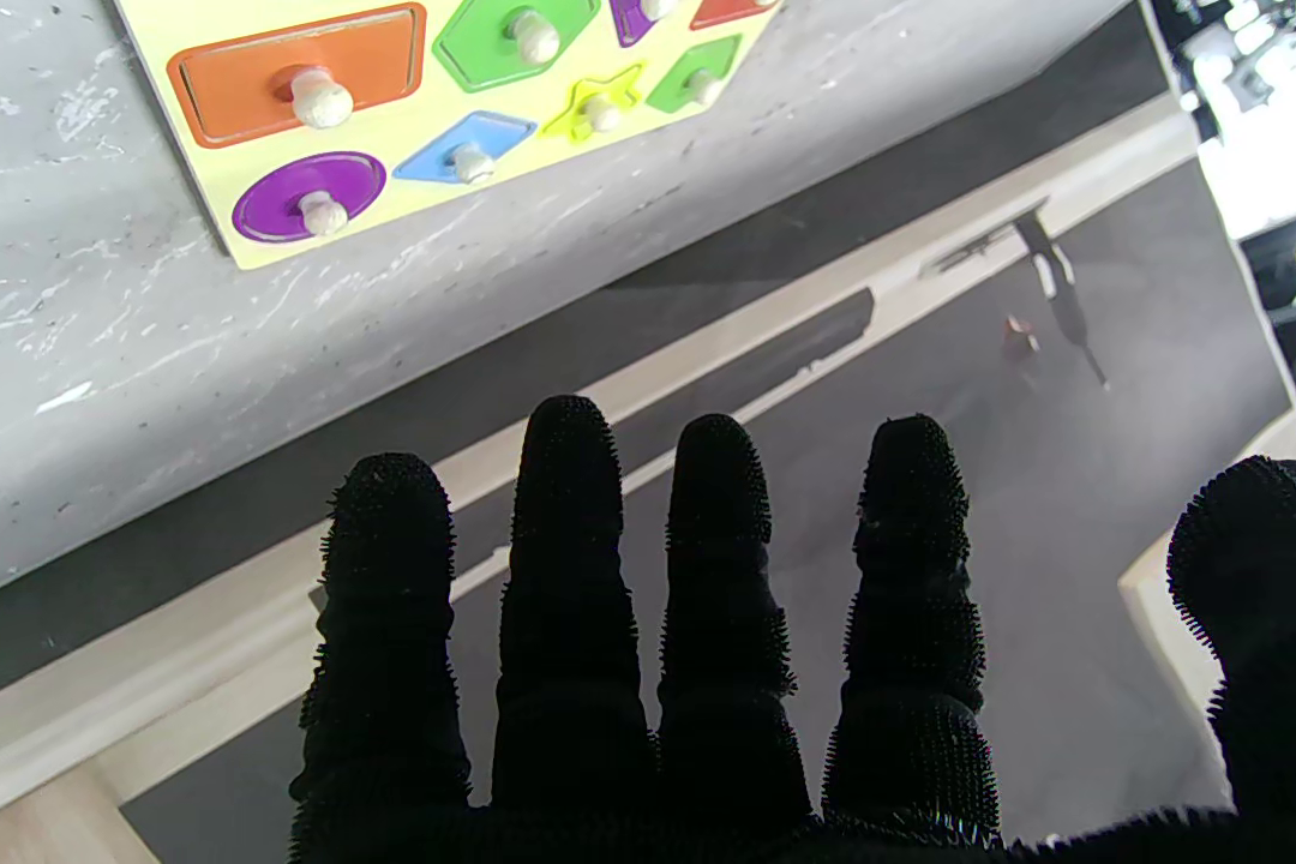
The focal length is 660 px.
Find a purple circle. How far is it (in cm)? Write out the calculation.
Pixel: (346, 175)
Edges: (236, 227), (381, 164)
Size in pixels = sqrt((381 - 236)**2 + (227 - 164)**2) = 158 px
True size ~ 4.8 cm
Depth = focal length * true size / size in pixels = 660 * 4.8 / 158 = 20.1 cm
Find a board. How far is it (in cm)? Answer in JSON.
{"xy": [389, 100], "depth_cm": 18.9}
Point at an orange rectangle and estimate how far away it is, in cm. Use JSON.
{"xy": [229, 76], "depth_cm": 15.0}
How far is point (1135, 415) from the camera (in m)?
0.879
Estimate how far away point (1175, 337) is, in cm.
93.0
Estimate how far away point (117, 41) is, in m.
0.132
